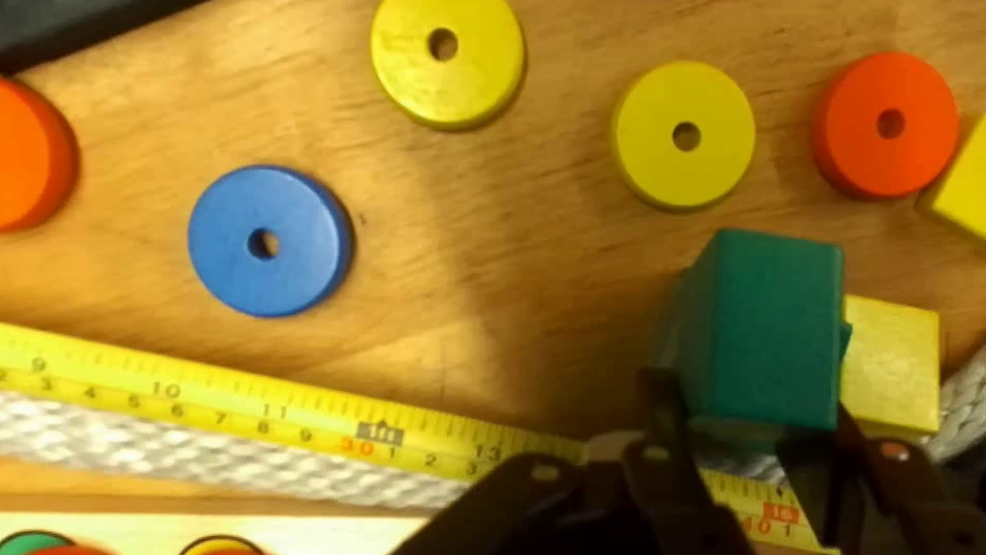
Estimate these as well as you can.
The blue disc is roughly 3.8cm across.
Weighing the blue disc against the dark green block for camera distance, the nearer is the dark green block.
